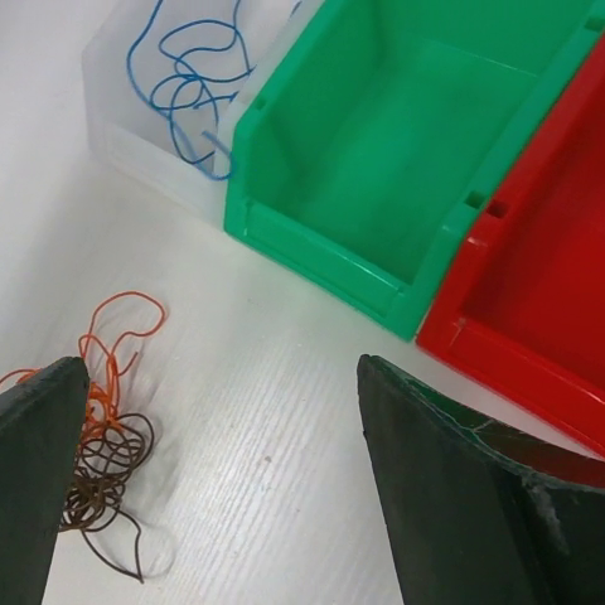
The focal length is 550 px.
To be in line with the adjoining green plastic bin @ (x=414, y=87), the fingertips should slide 0.115 m right.
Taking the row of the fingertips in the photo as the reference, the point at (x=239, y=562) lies below it.
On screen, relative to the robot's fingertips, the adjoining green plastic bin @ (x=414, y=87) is higher.
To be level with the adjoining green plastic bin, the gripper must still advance 0.223 m.
